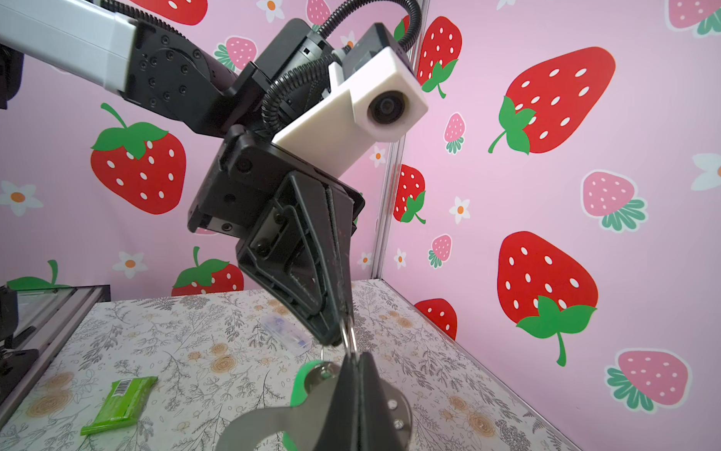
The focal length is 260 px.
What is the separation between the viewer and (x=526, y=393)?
1.648ft

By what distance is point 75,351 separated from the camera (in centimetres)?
42.5

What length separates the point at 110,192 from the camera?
0.56 m

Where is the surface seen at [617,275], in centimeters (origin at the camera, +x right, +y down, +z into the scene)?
(39.3, 7.2, 39.8)

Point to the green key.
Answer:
(301, 385)

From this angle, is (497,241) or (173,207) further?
(173,207)

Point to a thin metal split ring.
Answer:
[349,335]

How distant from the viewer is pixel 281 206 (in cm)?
13.9

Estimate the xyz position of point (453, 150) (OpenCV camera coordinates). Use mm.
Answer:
(245, -185, 680)

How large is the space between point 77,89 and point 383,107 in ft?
2.32

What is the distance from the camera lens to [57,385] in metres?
0.37

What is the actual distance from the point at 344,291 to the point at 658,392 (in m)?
0.51

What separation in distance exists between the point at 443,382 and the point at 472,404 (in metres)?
0.06

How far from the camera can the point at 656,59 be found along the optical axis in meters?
0.37

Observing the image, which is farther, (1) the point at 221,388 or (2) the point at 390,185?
(2) the point at 390,185

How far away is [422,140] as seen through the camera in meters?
0.78

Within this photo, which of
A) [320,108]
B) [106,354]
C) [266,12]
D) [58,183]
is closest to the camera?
[320,108]

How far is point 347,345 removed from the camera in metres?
0.10

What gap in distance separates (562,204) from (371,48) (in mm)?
493
